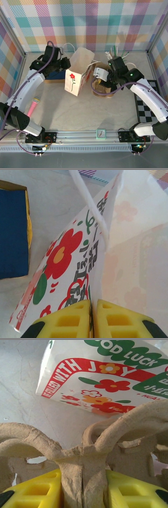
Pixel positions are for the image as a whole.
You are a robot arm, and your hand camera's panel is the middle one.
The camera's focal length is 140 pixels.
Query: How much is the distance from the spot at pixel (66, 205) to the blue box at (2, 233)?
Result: 20.2 cm.
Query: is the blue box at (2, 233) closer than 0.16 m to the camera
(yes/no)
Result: No.
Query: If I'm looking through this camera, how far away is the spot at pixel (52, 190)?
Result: 41.5 cm.
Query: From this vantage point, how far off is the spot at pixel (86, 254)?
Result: 13.4 cm.
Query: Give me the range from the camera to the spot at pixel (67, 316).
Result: 7.0 cm.
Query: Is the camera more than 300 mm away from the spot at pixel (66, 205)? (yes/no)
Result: Yes.
